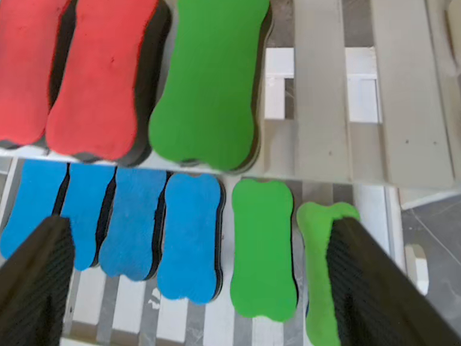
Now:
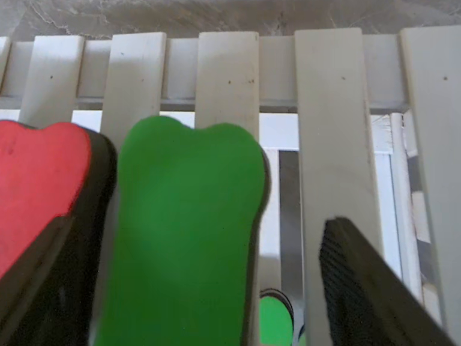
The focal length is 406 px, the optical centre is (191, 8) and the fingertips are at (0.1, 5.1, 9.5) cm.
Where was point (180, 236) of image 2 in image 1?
[216, 37]
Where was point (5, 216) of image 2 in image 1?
[105, 30]
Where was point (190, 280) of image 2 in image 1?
[223, 59]
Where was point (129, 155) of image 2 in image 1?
out of view
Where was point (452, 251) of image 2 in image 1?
[388, 49]
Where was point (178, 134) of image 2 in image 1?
out of view
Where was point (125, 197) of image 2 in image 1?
[178, 27]
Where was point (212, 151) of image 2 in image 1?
out of view
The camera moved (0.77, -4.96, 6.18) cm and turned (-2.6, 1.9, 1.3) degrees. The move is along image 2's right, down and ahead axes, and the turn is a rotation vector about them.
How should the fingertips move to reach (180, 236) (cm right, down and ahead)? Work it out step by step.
Match in image 1: (216, 37)
Lens distortion: small
Corrected for the turn = (216, 37) rotated by (2.6, -1.9, -1.3) degrees = (203, 18)
Disparity in y = 18 - 236 = -218 px
Pixels from centre = 18 - 8 = 10 px
Depth = (focal length · move down - pixels from centre · move ahead) / disparity = (406 · (-4.96) - 10 · 6.18) / (-218) = (-2013.76 - 61.8) / (-218) = -2075.56 / (-218) = 9.5 cm
Right of the camera ≈ -0.2 cm
Down from the camera ≈ 5.0 cm
Offset = (right, down, depth) - fingertips = (-0.2, 5.0, 9.5) - (0.1, 5.1, 9.5) = (-0.3, -0.1, 0.0) cm
Between the fingers? yes
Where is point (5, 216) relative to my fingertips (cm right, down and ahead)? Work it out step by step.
Match in image 1: (105, 30)
Lens distortion: small
Corrected for the turn = (105, 30) rotated by (2.6, -1.9, -1.3) degrees = (91, 14)
Disparity in y = 14 - 216 = -202 px
Pixels from centre = 14 - 8 = 6 px
Depth = (focal length · move down - pixels from centre · move ahead) / disparity = (406 · (-4.96) - 6 · 6.18) / (-202) = (-2013.76 - 37.08) / (-202) = -2050.84 / (-202) = 10.2 cm
Right of the camera ≈ -4.6 cm
Down from the camera ≈ 4.8 cm
Offset = (right, down, depth) - fingertips = (-4.6, 4.8, 10.2) - (0.1, 5.1, 9.5) = (-4.7, -0.3, 0.7) cm
Between the fingers? maybe
